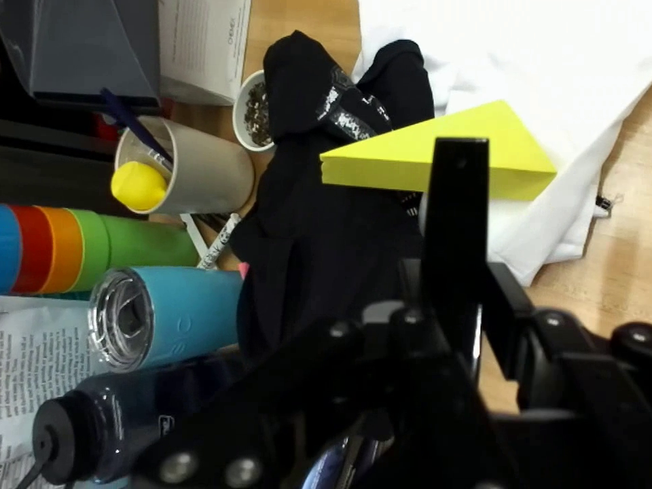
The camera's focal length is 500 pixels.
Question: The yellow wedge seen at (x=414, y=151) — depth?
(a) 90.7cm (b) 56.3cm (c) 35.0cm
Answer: (c)

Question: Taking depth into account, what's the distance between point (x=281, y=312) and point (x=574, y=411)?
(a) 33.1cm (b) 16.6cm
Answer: (a)

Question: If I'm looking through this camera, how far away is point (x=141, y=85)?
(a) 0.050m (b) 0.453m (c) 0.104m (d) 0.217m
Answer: (b)

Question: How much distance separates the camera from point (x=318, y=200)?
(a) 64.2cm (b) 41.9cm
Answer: (b)

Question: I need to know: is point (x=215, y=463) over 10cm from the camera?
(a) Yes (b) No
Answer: (b)

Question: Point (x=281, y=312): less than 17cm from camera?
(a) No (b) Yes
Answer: (a)

